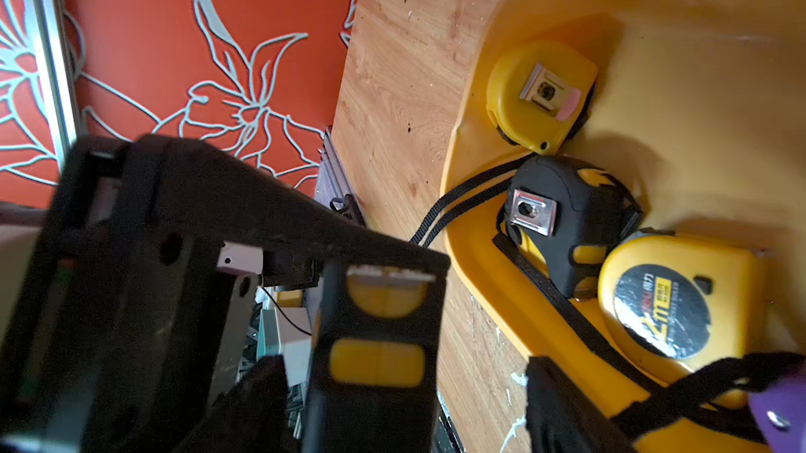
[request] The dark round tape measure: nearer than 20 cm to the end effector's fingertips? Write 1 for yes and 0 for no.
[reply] 1
